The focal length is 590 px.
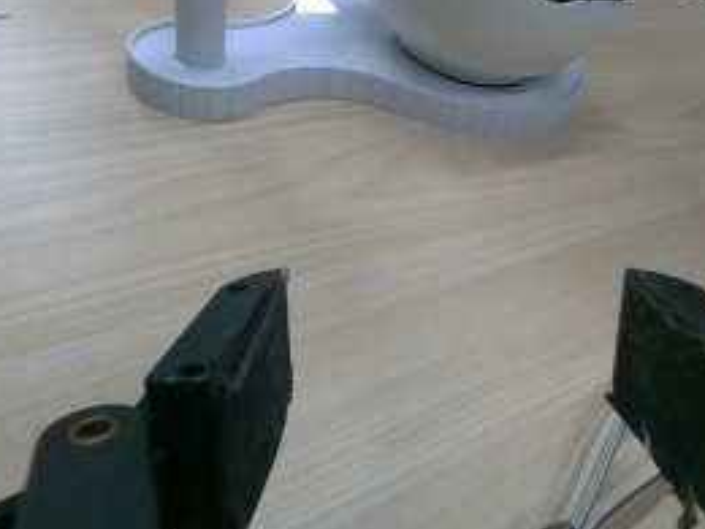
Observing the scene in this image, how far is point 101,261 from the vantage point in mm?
183

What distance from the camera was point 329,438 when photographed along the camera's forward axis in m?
0.156

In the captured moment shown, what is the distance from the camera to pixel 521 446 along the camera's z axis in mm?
164

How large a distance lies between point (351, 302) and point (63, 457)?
0.130 metres

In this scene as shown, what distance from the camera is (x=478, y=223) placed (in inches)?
9.16

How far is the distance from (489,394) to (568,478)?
0.105 feet

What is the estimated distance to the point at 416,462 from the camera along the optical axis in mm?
155

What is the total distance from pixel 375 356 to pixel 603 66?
0.307m

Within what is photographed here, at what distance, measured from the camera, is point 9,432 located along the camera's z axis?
143 mm

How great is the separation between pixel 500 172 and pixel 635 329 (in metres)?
0.183

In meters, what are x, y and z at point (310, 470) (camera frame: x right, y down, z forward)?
(-0.010, 0.052, 0.148)

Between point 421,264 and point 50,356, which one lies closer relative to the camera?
point 50,356

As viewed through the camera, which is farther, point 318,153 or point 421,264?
point 318,153

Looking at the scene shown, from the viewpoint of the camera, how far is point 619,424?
6.86 inches

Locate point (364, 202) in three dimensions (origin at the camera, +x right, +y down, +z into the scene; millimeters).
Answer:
(5, -24, 228)

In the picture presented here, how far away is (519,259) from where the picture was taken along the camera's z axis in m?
0.222

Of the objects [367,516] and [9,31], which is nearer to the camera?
[367,516]

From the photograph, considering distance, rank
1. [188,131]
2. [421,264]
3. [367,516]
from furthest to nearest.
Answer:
1. [188,131]
2. [421,264]
3. [367,516]

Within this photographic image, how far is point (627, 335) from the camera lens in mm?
92

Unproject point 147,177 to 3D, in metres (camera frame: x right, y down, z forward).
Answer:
(-0.071, -0.030, 0.214)

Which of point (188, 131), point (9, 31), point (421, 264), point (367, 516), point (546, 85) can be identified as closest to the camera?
point (367, 516)

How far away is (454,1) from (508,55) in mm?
36

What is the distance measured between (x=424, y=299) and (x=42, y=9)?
22.3 cm
